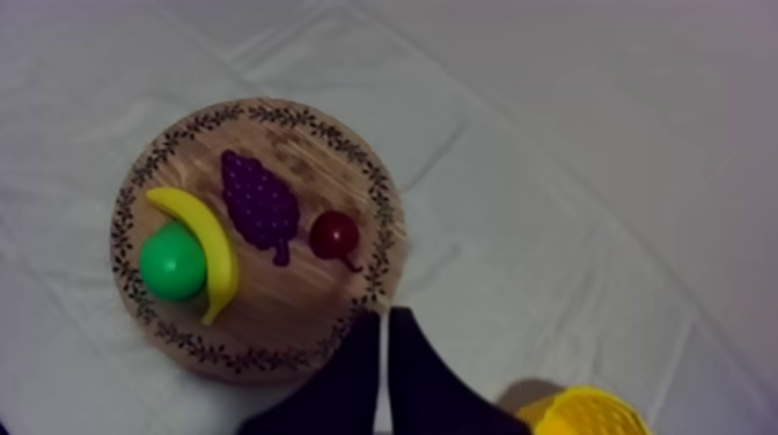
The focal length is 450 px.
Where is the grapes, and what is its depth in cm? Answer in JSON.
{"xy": [261, 201], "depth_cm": 41.0}
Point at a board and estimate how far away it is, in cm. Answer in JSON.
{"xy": [347, 174], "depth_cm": 48.2}
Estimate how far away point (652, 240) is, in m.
0.559
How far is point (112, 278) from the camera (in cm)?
37.8
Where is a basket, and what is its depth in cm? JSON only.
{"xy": [584, 412], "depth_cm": 41.1}
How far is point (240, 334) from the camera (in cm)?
38.9
